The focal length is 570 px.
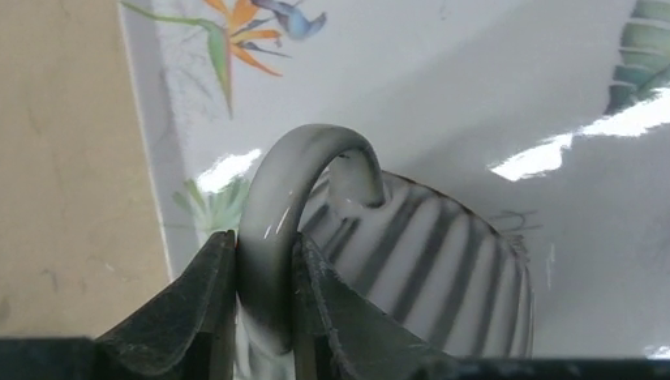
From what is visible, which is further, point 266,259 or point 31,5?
point 31,5

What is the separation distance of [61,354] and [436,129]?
22.1 centimetres

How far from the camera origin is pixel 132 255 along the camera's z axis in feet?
1.07

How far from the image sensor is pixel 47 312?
1.177 feet

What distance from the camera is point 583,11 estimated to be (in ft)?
0.72

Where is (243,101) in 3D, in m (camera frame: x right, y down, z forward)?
(-0.047, -0.045, 0.282)

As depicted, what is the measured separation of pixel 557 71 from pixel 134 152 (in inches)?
8.83

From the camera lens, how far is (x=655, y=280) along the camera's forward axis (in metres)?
0.22

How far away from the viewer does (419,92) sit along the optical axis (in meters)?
0.24

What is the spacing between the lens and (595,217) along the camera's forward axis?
222mm

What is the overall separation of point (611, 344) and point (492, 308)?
0.221 feet

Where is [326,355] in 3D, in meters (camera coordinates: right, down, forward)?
(-0.001, 0.021, 0.073)

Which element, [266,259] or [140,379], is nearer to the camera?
[140,379]

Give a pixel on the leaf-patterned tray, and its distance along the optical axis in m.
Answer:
(489,38), 0.233 m

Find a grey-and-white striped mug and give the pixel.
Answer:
[437,272]

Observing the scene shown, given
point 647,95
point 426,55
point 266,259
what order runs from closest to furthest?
point 266,259 < point 647,95 < point 426,55

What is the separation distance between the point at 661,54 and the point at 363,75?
0.365 ft

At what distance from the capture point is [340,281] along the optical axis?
106mm

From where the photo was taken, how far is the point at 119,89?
0.32 meters
